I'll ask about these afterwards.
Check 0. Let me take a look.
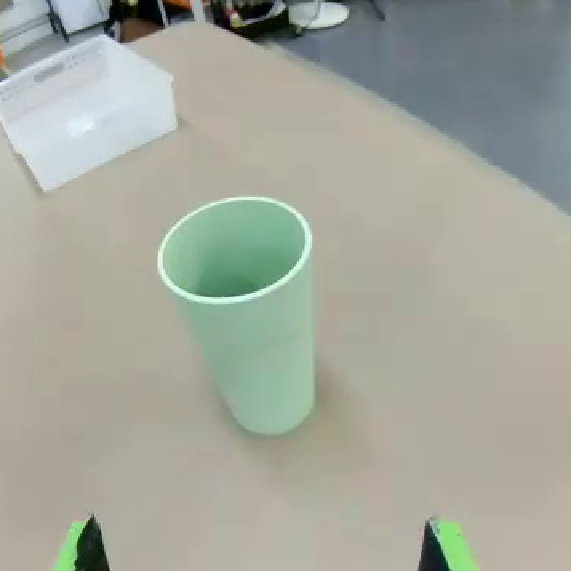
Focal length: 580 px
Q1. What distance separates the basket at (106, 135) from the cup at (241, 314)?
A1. roughly 45.9 cm

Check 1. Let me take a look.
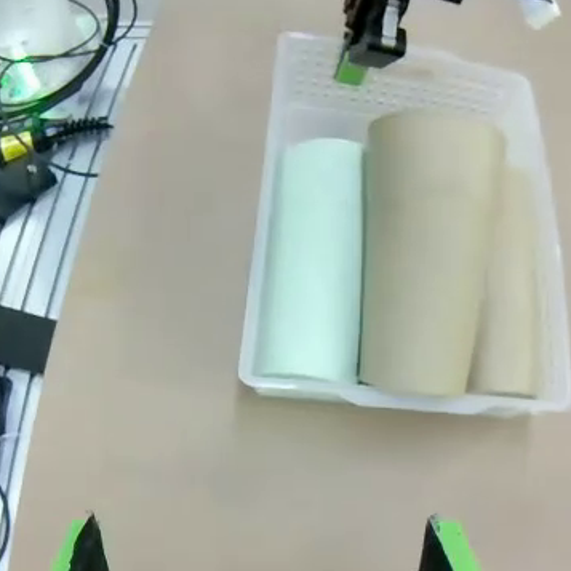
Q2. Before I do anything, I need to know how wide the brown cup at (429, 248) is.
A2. roughly 7.4 cm

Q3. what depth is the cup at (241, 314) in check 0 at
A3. roughly 30.5 cm

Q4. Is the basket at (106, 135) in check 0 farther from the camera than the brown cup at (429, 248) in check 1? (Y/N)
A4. Y

